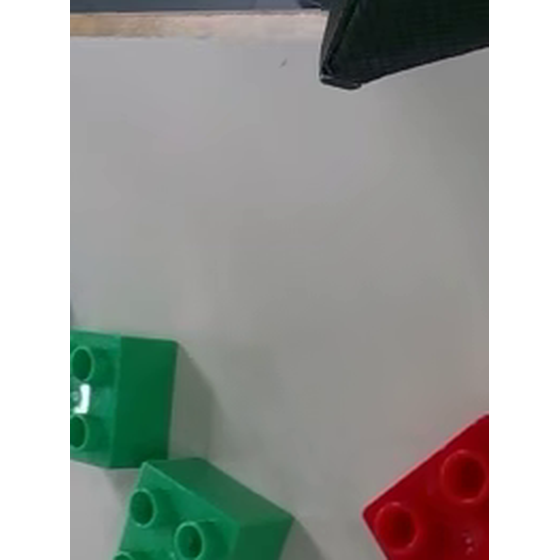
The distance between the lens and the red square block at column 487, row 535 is 138 mm.
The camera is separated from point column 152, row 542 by 191 mm.
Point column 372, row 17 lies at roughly 95 mm from the camera.
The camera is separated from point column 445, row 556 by 142 mm.
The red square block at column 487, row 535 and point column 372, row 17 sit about 87 mm from each other.
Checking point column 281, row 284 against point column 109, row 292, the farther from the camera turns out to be point column 109, row 292.
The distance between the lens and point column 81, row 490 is 232 mm.
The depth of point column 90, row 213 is 239 mm.
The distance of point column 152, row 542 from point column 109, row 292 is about 73 mm.
